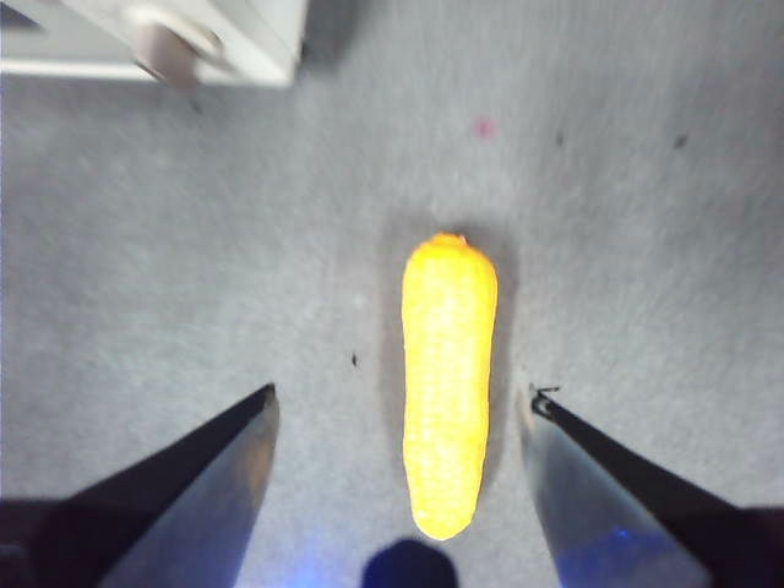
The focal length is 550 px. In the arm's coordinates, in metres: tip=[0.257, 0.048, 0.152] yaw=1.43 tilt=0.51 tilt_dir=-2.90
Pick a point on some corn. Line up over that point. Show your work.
Corn: pixel (448, 381)
Where the gripper would land: (450, 377)
Gap right in the picture: about -0.001 m
Gap up in the picture: about -0.001 m
Picture right, in the arm's axes = (cos(yaw), sin(yaw)) = (cos(1.43), sin(1.43)) = (0.140, 0.990)
Picture up, in the arm's axes = (-sin(yaw), cos(yaw)) = (-0.990, 0.140)
Move = gap right * picture right + gap up * picture up = -0.001 * (0.140, 0.990) + (-0.001) * (-0.990, 0.140) = (0.001, -0.001) m
Goal = tip + move = (0.257, 0.048) + (0.001, -0.001) = (0.258, 0.047) m
Length of the move = sqrt(0.001^2 + (-0.001)^2) = 0.001 m
Lined up before the move (within 0.02 m)? 0.001 < 0.02, so yes
